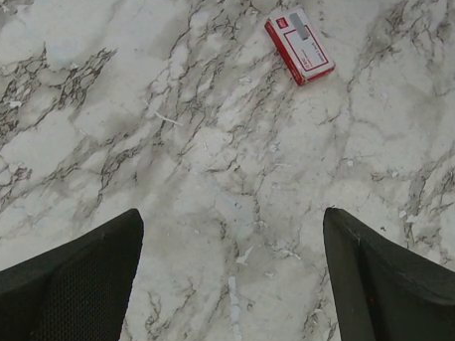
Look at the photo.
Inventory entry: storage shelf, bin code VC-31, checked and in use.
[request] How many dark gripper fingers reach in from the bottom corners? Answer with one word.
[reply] Two
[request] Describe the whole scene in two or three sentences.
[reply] The camera looks down on a pale surface with grey and brownish marble veining. A small red and white box lies near the top, right of centre. Dark gripper parts come in from the lower left and lower right corners.
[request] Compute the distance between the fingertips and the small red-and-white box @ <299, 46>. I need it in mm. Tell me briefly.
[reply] Roughly 253 millimetres.
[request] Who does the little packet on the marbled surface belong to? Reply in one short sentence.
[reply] The photo doesn't show who owns it, so I can't tell.
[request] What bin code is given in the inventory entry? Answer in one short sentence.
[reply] The bin code is VC-31.
